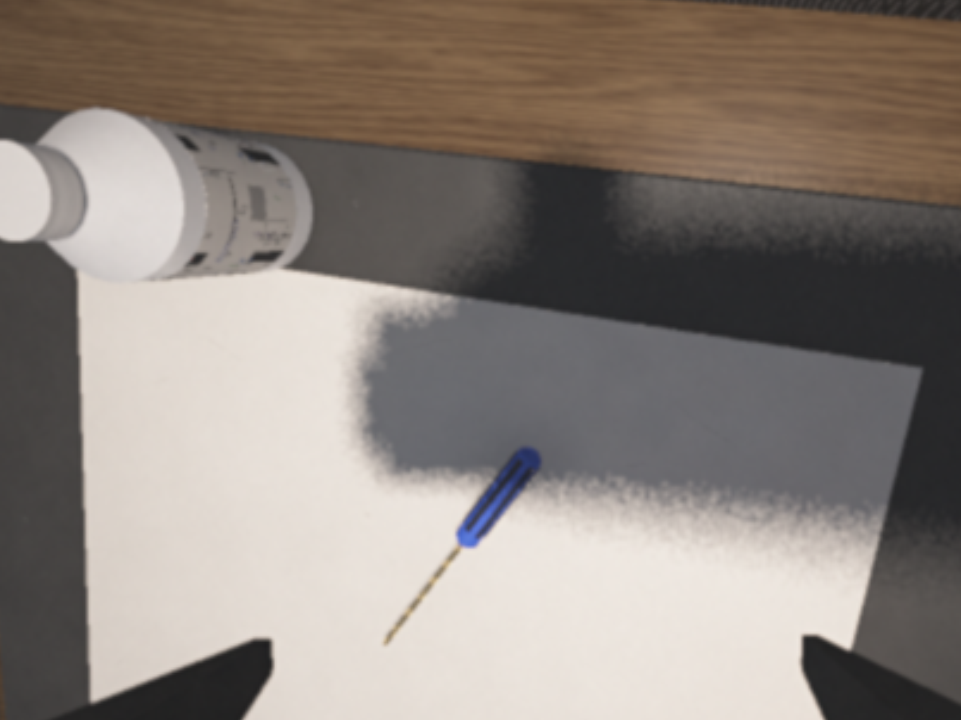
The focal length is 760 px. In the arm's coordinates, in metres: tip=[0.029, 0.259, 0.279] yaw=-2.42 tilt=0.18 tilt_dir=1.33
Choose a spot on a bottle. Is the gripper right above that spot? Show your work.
Bottle: at (144, 199)
Spot straight below the gripper: (633, 407)
Offset right in the picture: about -0.160 m
Offset up in the picture: about 0.091 m
Picture right, in the arm's axes = (cos(yaw), sin(yaw)) = (cos(-2.42), sin(-2.42)) = (-0.751, -0.661)
Picture up, in the arm's axes = (-sin(yaw), cos(yaw)) = (0.661, -0.751)
Move = offset right * picture right + offset up * picture up = -0.160 * (-0.751, -0.661) + 0.091 * (0.661, -0.751) = (0.180, 0.037) m
Target = tip + move = (0.029, 0.259) + (0.180, 0.037) = (0.209, 0.296) m
Length of the move = sqrt(0.180^2 + 0.037^2) = 0.184 m
Lined up (within 0.02 m)? 0.184 >= 0.02, so no
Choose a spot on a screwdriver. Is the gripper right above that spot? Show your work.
Screwdriver: at (485, 516)
Spot straight below the gripper: (633, 407)
Offset right in the picture: about -0.070 m
Offset up in the picture: about -0.053 m
Picture right, in the arm's axes = (cos(yaw), sin(yaw)) = (cos(-2.42), sin(-2.42)) = (-0.751, -0.661)
Picture up, in the arm's axes = (-sin(yaw), cos(yaw)) = (0.661, -0.751)
Move = offset right * picture right + offset up * picture up = -0.070 * (-0.751, -0.661) + (-0.053) * (0.661, -0.751) = (0.018, 0.086) m
Target = tip + move = (0.029, 0.259) + (0.018, 0.086) = (0.047, 0.345) m
Length of the move = sqrt(0.018^2 + 0.086^2) = 0.088 m
Lined up (within 0.02 m)? 0.088 >= 0.02, so no
